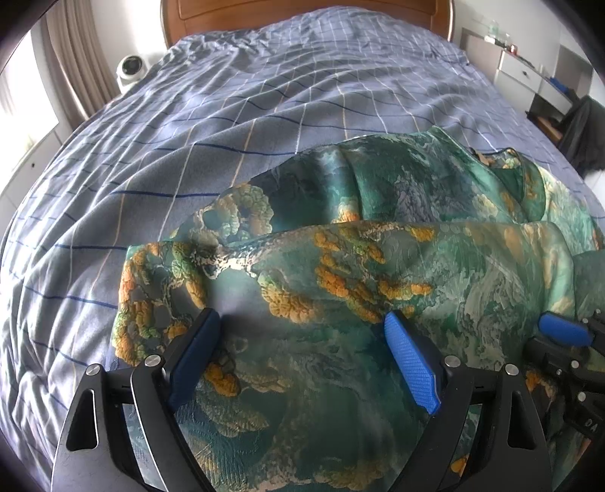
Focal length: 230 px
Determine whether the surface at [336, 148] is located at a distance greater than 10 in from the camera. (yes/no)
no
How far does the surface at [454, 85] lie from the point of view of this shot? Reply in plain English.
Approximately 16.8 in.
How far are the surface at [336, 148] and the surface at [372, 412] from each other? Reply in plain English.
~6.3 in
